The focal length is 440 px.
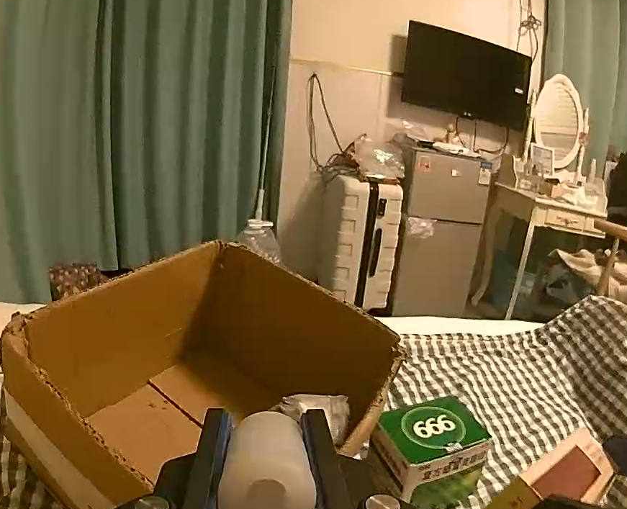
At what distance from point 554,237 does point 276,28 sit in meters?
1.661

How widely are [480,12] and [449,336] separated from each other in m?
2.071

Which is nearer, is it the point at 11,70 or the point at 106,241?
the point at 11,70

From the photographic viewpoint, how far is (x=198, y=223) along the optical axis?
2.241 metres

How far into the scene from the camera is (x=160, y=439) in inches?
14.59

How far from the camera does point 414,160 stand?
1.827 m

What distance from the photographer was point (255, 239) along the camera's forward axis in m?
1.716

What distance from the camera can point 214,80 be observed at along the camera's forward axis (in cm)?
201.2

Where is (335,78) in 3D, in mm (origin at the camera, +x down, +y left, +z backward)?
(-860, -124, -2044)

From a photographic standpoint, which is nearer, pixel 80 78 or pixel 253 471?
pixel 253 471

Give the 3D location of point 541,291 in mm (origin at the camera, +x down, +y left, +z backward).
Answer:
(139, -1060, -1849)

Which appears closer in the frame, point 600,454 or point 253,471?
point 253,471

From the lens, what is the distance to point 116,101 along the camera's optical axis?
1937 mm

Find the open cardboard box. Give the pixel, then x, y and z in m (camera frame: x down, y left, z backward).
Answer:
[134,350], at (0.089, 0.169, -0.388)

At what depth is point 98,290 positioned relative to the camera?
1.031ft

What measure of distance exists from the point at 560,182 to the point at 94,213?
240.8cm

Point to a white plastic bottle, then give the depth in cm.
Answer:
(265, 482), 7.9 cm

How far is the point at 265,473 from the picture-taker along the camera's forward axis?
8.0 centimetres

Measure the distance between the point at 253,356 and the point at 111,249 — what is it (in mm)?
1936
